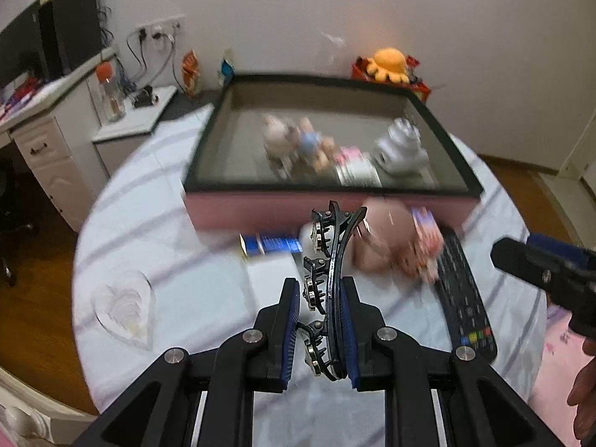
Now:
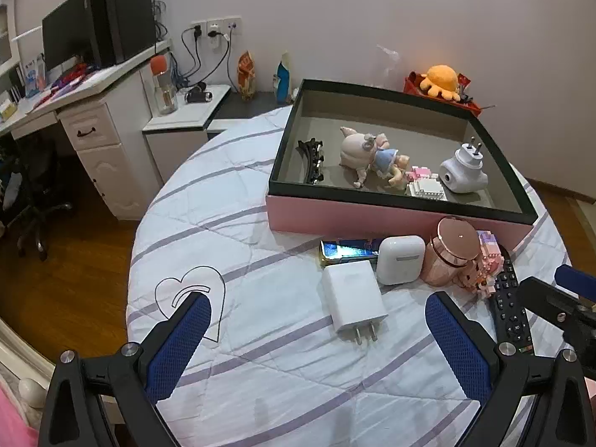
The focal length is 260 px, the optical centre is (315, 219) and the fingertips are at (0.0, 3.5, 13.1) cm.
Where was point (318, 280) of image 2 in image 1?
[240, 276]
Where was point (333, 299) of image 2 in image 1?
[253, 294]
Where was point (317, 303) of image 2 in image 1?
[240, 300]
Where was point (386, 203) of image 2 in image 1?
[309, 190]
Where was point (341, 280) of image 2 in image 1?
[261, 276]
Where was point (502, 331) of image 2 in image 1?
[453, 317]
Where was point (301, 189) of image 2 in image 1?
[218, 185]
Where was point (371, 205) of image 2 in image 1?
[294, 194]
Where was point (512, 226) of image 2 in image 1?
[456, 202]
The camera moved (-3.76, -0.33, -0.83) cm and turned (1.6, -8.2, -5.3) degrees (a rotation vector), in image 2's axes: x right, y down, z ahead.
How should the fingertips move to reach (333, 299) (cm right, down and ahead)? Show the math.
In image 1: (253, 294)
Lens distortion: too large to triangulate
Depth by eye ≈ 18.8 cm
Right of the camera ≈ 1.4 cm
Down from the camera ≈ 6.0 cm
From the fingertips = (right, down, depth) − fingertips = (1.4, 6.0, 18.8) − (0.0, 3.5, 13.1) = (1.4, 2.5, 5.7) cm
Between the fingers? no
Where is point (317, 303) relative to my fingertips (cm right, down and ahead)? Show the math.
In image 1: (240, 300)
Lens distortion: too large to triangulate
Depth by eye ≈ 20.1 cm
Right of the camera ≈ 0.1 cm
Down from the camera ≈ 6.8 cm
From the fingertips = (right, down, depth) − fingertips = (0.1, 6.8, 20.1) − (0.0, 3.5, 13.1) = (0.1, 3.3, 7.0) cm
Between the fingers? no
